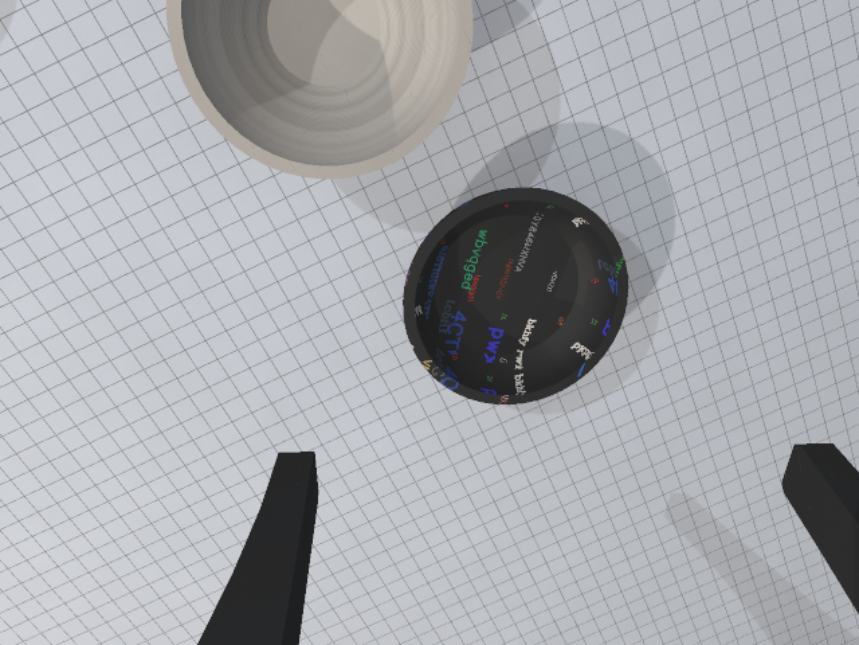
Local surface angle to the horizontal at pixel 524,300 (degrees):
0 deg
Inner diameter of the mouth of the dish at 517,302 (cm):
7.8 cm
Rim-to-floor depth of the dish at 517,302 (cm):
1.7 cm
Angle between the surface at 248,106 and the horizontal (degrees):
58 deg
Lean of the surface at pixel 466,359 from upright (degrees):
42 deg
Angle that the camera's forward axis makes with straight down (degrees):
23 deg
